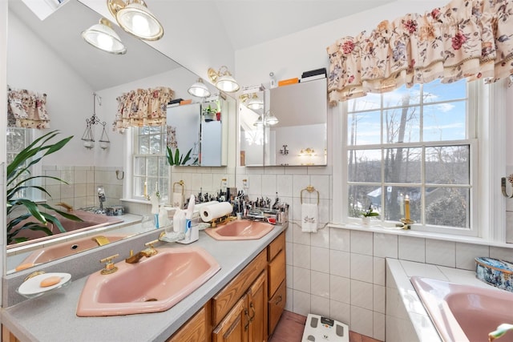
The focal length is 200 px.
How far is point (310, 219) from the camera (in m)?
1.77
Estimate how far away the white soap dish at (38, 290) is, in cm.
70.5
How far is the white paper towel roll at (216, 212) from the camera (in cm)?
154.8
